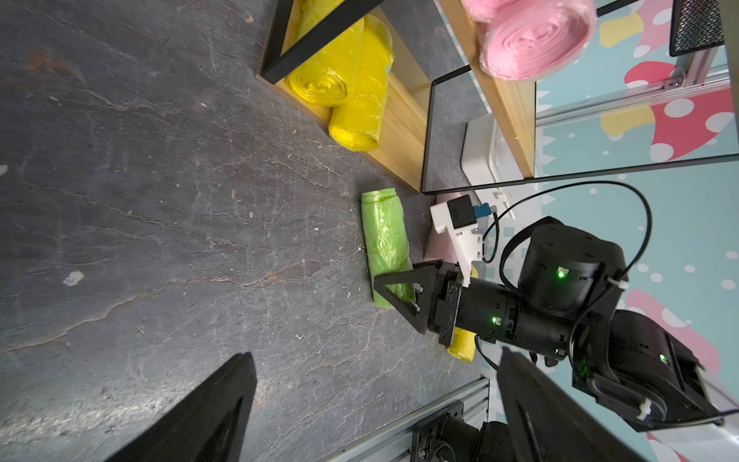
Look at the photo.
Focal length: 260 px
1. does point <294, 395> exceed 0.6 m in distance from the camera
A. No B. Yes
A
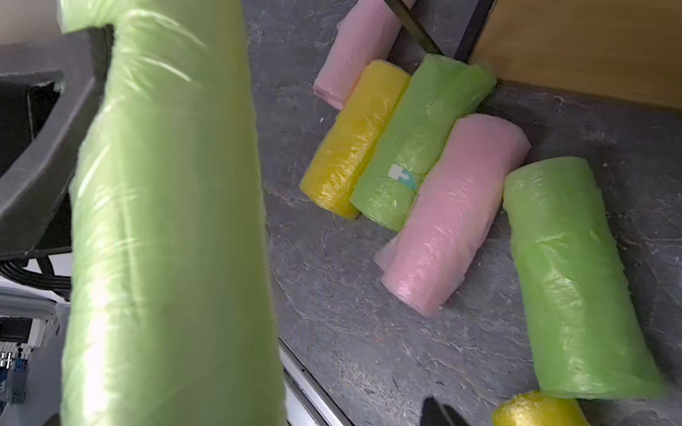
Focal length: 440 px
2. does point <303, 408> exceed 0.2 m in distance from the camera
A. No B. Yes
B
